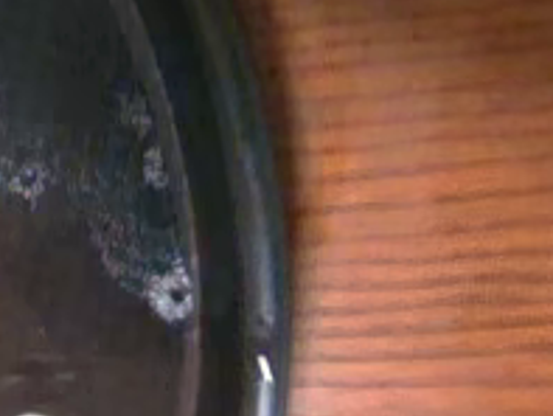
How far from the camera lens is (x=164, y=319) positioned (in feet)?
0.597

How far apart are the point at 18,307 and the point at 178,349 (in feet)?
0.111

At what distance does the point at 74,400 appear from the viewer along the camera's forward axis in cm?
18.3

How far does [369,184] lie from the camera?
187mm

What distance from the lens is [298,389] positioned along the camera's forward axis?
0.190 meters

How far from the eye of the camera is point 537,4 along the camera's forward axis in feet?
0.607

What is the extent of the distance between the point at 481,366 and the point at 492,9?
0.221 ft

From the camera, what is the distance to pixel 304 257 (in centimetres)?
18.7

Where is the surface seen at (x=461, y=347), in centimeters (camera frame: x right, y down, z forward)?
(3.5, 2.8, 19.1)

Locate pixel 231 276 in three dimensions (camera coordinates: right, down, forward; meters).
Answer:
(-0.009, 0.013, 0.177)

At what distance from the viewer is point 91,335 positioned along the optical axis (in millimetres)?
182

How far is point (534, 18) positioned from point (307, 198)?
5.1cm

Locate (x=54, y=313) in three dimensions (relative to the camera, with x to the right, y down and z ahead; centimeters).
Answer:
(-4.5, 2.1, 18.1)

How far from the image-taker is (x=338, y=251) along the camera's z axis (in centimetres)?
18.8

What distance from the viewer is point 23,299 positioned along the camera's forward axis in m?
0.180

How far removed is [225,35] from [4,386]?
83 mm

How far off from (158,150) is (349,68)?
0.127 ft

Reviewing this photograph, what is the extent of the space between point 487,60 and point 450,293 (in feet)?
0.144
